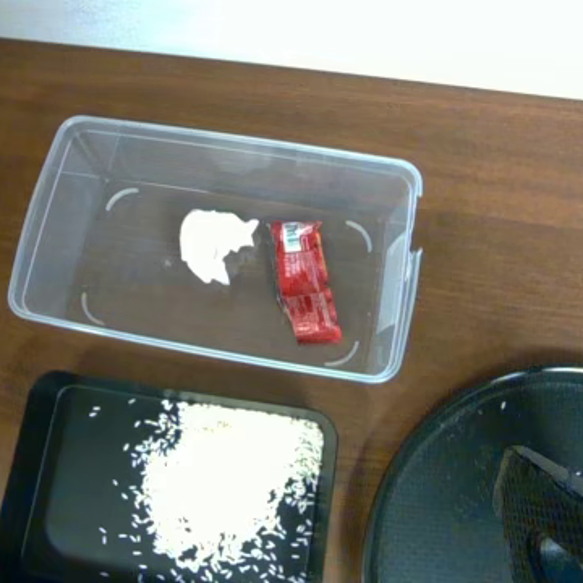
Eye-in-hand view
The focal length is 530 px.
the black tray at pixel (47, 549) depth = 18.1 in
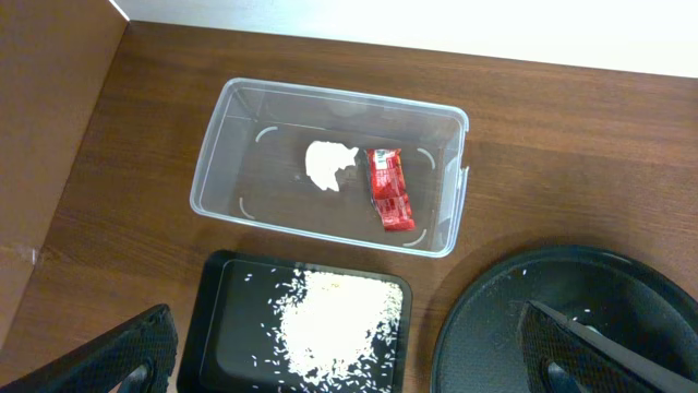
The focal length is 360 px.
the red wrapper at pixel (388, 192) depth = 19.7 in
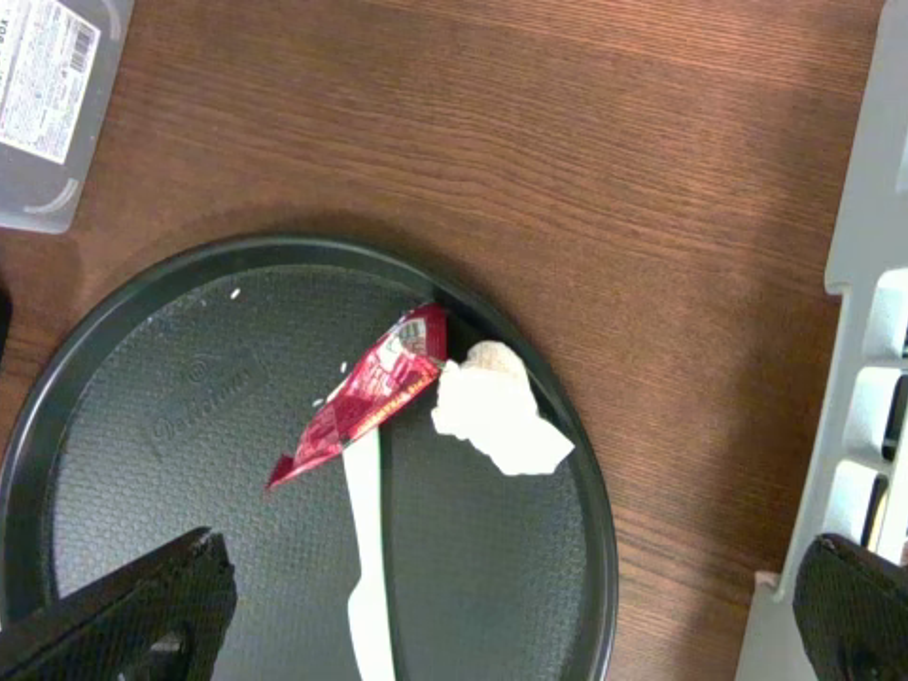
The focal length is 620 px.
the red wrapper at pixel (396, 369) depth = 12.3 in
